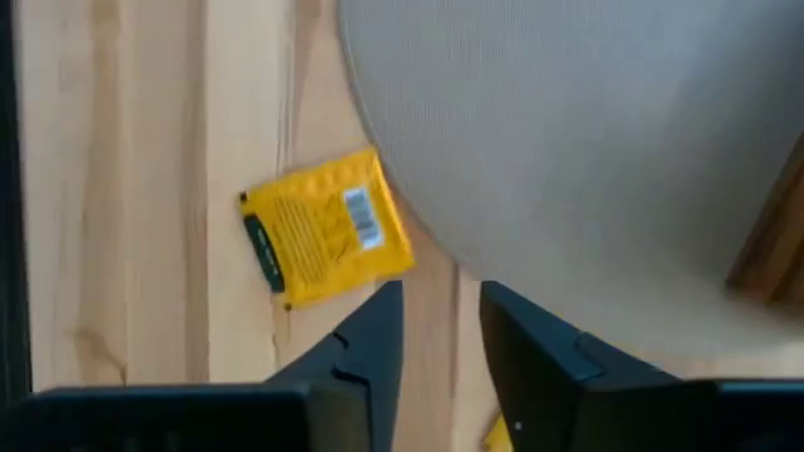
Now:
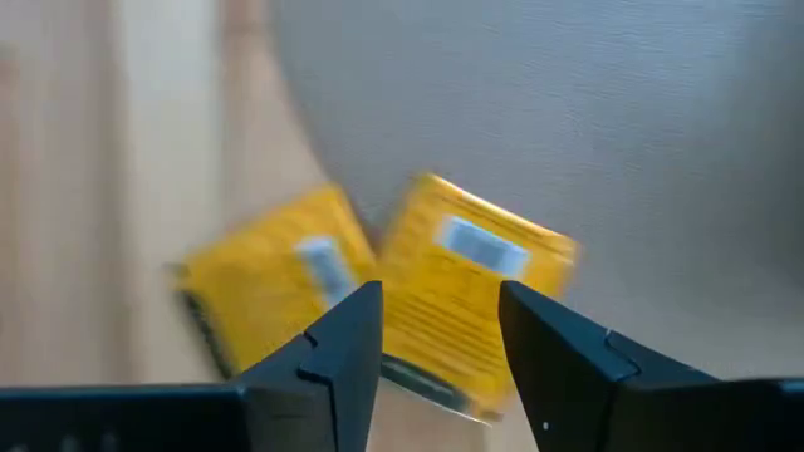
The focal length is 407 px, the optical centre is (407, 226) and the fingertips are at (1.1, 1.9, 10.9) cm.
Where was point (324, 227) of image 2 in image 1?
[365, 180]
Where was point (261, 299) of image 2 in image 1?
[310, 227]
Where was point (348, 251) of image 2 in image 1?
[378, 201]
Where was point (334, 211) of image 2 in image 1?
[374, 169]
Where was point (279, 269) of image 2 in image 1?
[326, 207]
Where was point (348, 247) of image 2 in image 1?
[379, 198]
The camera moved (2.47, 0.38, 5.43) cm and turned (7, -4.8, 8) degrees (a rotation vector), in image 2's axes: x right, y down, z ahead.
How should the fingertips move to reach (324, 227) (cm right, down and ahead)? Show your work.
Match in image 1: (365, 180)
Lens distortion: small
Without the rotation = (365, 180) rotated by (-7, 4.8, -8) degrees = (397, 234)
Parallax in x = 397 - 324 = 73 px
Pixels from centre = 397 - 407 = -10 px
Depth = (focal length * move right - pixels from centre * move ahead) / parallax = (407 * 2.47 - (-10) * 5.43) / 73 = (1005.29 - (-54.3)) / 73 = 1059.59 / 73 = 14.5 cm
Right of the camera = (x - centre x) * depth / focal length = (324 - 407) * 14.5 / 407 = -3.0 cm
Down from the camera = (y - centre y) * depth / focal length = (227 - 226) * 14.5 / 407 = 0.0 cm
From the fingertips = (right, down, depth) - fingertips = (-3.0, 0.0, 14.5) - (1.1, 1.9, 10.9) = (-4.1, -1.9, 3.6) cm
Between the fingers? no
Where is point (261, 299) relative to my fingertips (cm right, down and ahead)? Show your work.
Match in image 1: (310, 227)
Lens distortion: small
Without the rotation = (310, 227) rotated by (-7, 4.8, -8) degrees = (349, 288)
Parallax in x = 349 - 261 = 88 px
Pixels from centre = 349 - 407 = -58 px
Depth = (focal length * move right - pixels from centre * move ahead) / parallax = (407 * 2.47 - (-58) * 5.43) / 88 = (1005.29 - (-314.94)) / 88 = 1320.23 / 88 = 15.0 cm
Right of the camera = (x - centre x) * depth / focal length = (261 - 407) * 15.0 / 407 = -5.4 cm
Down from the camera = (y - centre y) * depth / focal length = (299 - 226) * 15.0 / 407 = 2.7 cm
From the fingertips = (right, down, depth) - fingertips = (-5.4, 2.7, 15.0) - (1.1, 1.9, 10.9) = (-6.5, 0.8, 4.1) cm
Between the fingers? no
